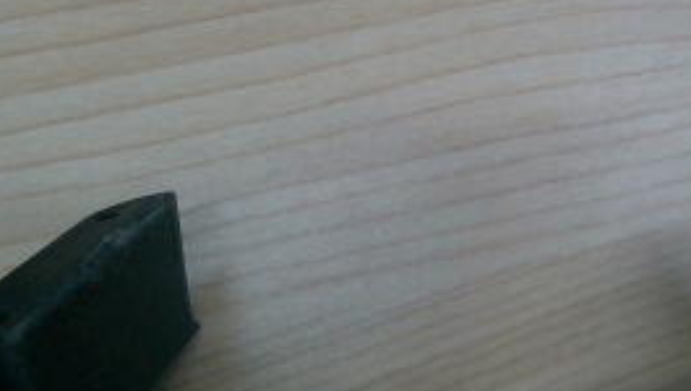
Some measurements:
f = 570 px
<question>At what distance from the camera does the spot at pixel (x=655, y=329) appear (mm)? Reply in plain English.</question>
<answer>Along the camera's viewing axis, the spot at pixel (x=655, y=329) is 92 mm out.</answer>
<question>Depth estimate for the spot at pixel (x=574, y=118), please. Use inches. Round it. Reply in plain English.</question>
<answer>Measured from the camera, the spot at pixel (x=574, y=118) is 4 in away.</answer>
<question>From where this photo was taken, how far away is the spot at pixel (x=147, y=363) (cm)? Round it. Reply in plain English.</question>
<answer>The camera sees the spot at pixel (x=147, y=363) at a depth of 8 cm.</answer>
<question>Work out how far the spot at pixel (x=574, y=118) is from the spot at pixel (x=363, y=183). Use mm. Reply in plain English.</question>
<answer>The distance from the spot at pixel (x=574, y=118) to the spot at pixel (x=363, y=183) is 45 mm.</answer>
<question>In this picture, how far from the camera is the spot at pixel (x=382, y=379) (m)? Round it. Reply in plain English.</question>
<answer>The spot at pixel (x=382, y=379) is at a depth of 0.09 m.</answer>
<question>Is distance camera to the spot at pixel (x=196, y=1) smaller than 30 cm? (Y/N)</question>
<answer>Y.</answer>
